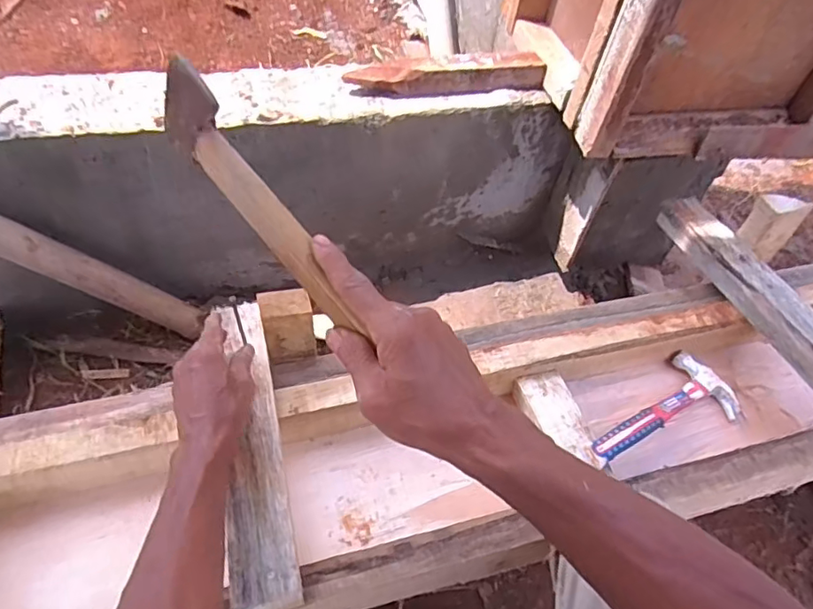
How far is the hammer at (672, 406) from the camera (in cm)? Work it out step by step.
Edge pixels: (590, 446), (735, 394)
Real size parallel to the image plane ≈ 18.5 cm
Size in the image = sqrt((735 - 590)^2 + (446 - 394)^2) = 154 px
Focal length ≈ 560 px
Distance = focal length * real size / size in the image = 560 * 18.5 / 154 = 67.3 cm
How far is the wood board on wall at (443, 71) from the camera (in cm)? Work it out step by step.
Edge pixels: (342, 80), (546, 70)
Real size parallel to the image plane ≈ 32.0 cm
Size in the image = sqrt((546 - 342)^2 + (80 - 70)^2) = 204 px
Distance = focal length * real size / size in the image = 560 * 32.0 / 204 = 87.8 cm
